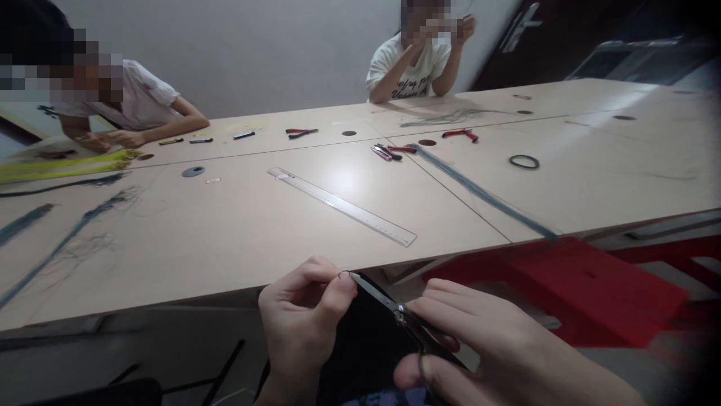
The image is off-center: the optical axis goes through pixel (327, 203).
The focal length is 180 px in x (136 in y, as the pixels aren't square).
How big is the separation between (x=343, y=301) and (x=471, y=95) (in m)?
1.317

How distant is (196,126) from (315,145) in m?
0.611

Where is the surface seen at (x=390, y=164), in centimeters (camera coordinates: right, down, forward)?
(16.9, -13.8, 47.5)

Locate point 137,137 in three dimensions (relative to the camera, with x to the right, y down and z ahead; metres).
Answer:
(-0.712, -0.328, 0.667)

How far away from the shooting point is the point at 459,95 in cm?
90.5

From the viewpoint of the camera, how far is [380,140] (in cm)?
58.8

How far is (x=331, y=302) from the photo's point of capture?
10.9cm

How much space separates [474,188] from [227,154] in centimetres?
69.1

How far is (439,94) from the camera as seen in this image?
91.9 centimetres

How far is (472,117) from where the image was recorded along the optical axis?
68.0 cm

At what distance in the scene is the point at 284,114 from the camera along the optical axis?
0.879 m

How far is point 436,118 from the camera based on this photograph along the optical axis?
2.280 ft

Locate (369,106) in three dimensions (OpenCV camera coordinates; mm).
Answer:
(209, -632, 875)

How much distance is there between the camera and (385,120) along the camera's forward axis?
2.361 feet

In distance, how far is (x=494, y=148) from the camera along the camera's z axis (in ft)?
1.653
